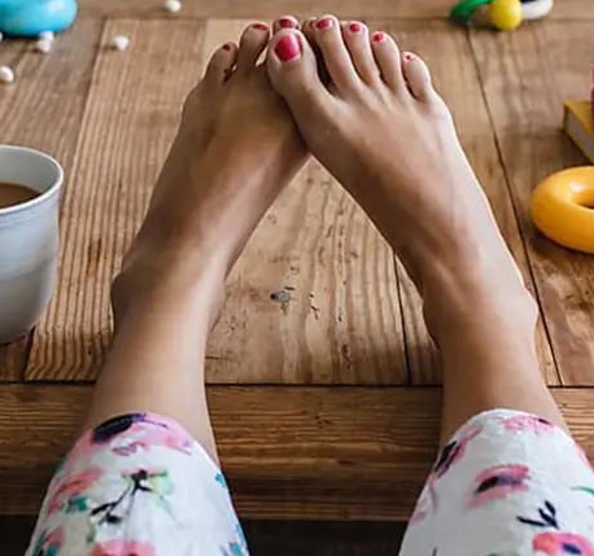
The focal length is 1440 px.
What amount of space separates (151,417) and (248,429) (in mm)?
76

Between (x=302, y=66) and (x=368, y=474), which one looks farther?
(x=302, y=66)

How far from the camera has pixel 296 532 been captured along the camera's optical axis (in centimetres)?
113

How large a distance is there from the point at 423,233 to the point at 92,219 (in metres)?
0.25

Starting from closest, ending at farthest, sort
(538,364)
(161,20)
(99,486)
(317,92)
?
(99,486) → (538,364) → (317,92) → (161,20)

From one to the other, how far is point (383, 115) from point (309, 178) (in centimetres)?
12

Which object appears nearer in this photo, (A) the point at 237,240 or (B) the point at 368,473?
(B) the point at 368,473

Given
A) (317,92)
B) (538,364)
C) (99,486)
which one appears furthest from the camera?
(317,92)

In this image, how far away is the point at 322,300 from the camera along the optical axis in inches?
37.1

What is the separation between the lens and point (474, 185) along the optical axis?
38.5 inches

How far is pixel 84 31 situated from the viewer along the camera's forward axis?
136 centimetres

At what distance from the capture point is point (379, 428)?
0.82 meters

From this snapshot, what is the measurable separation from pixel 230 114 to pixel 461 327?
0.26 meters

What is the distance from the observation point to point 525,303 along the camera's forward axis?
89cm

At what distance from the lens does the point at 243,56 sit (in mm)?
1047

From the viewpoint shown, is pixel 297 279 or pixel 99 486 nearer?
pixel 99 486

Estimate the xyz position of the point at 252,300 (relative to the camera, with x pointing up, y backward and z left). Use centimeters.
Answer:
(-1, -94, 3)

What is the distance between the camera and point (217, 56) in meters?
1.05

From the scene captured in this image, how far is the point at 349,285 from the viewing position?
37.9 inches

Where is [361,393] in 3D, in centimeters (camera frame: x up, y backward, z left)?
(-7, -85, -4)

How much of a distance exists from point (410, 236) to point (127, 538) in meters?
0.35

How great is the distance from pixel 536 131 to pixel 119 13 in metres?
0.46

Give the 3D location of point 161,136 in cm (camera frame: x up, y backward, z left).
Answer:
(11, -116, 11)
